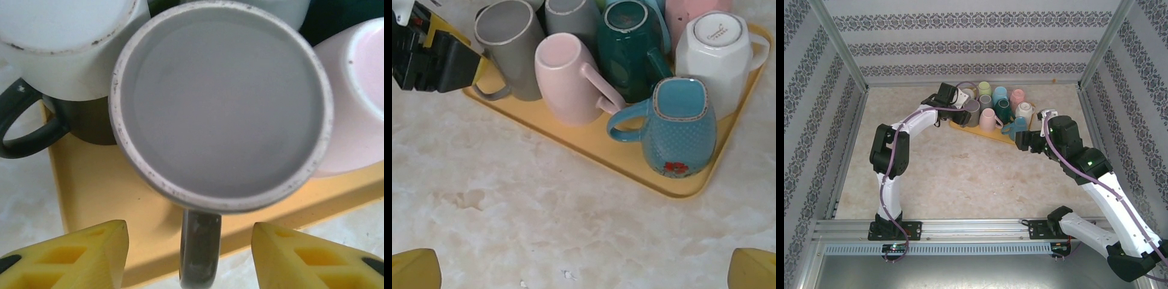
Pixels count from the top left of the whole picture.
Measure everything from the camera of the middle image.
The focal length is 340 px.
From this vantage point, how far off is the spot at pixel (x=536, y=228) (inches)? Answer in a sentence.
The spot at pixel (x=536, y=228) sits 15.6in from the camera.
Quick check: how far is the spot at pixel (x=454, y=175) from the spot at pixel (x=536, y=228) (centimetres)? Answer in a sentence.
The segment joining the spot at pixel (x=454, y=175) and the spot at pixel (x=536, y=228) has a length of 14.2cm.
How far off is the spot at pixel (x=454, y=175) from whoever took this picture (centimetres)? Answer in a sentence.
From where the picture was taken, the spot at pixel (x=454, y=175) is about 45.0cm away.
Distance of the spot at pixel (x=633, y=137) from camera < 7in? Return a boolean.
False
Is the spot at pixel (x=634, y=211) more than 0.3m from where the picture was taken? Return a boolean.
True
